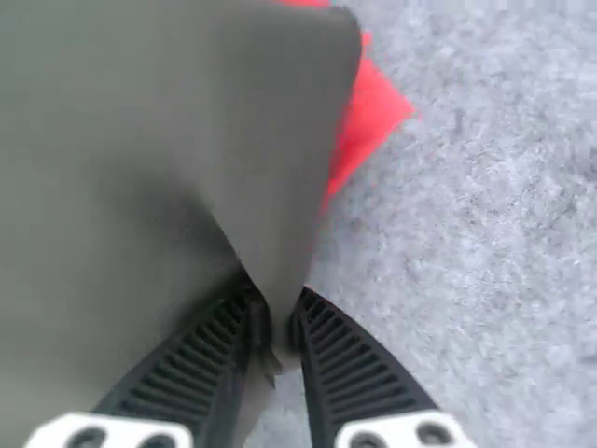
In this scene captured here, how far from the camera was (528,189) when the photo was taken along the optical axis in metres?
0.159

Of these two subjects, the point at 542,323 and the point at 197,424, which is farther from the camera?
the point at 542,323

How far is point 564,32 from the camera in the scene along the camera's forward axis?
15.9 cm

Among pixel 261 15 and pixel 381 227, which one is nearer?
pixel 261 15

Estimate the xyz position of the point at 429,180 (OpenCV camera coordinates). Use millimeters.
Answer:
(46, -17, 159)

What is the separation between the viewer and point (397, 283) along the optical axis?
6.25 inches

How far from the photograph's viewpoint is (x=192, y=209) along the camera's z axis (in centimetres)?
13.3

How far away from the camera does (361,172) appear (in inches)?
6.27

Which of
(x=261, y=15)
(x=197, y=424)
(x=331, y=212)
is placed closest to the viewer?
(x=197, y=424)

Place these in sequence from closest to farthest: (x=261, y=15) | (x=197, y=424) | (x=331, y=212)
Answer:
1. (x=197, y=424)
2. (x=261, y=15)
3. (x=331, y=212)

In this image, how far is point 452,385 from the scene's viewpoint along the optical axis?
0.159 meters

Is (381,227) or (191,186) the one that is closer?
(191,186)

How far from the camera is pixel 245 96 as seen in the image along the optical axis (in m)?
0.130

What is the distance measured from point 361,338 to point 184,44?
100 millimetres

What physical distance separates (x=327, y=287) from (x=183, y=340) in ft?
0.226

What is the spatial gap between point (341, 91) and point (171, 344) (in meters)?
0.092

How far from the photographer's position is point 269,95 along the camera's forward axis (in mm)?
132

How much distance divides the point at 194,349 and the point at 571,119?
156 mm

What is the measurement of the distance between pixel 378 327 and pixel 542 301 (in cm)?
6.3

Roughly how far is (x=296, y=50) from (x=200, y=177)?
0.050 metres

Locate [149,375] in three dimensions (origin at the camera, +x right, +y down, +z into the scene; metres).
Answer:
(-0.033, 0.032, 0.089)

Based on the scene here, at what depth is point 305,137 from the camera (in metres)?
0.135

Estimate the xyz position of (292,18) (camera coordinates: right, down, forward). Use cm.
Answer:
(-0.5, -6.4, 13.1)
